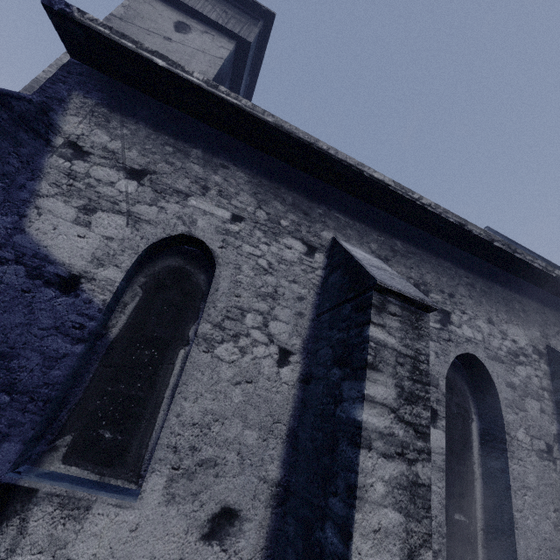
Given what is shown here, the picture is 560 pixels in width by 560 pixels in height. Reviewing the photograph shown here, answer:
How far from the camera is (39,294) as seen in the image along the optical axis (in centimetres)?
270

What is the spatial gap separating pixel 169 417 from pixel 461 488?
405 cm

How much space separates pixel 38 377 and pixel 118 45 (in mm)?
3679

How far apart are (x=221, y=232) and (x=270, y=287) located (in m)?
0.94

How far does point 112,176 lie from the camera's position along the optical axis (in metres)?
3.35

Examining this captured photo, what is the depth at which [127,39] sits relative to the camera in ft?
10.6

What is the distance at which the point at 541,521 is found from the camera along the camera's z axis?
3.63 metres

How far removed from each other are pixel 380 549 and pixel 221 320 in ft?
7.50

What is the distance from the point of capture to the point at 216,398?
2889 millimetres

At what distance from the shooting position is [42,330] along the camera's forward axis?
2.61 m

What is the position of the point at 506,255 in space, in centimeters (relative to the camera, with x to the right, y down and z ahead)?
(381, -41, 472)

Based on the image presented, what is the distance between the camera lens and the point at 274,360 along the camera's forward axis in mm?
3223

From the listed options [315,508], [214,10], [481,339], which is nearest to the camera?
[315,508]

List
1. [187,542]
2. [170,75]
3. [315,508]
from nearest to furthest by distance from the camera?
[315,508] → [187,542] → [170,75]

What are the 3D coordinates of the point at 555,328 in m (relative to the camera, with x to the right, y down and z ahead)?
(5.02, 0.89, 5.11)

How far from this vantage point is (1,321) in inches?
99.7

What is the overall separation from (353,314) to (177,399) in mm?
1929

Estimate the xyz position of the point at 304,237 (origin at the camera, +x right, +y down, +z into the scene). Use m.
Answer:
(0.34, -0.60, 3.96)

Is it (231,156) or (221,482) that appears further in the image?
(231,156)

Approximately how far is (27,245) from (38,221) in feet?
0.92

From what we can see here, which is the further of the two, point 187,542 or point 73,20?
point 73,20

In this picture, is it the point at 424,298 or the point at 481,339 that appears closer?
the point at 424,298

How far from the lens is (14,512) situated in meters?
2.16
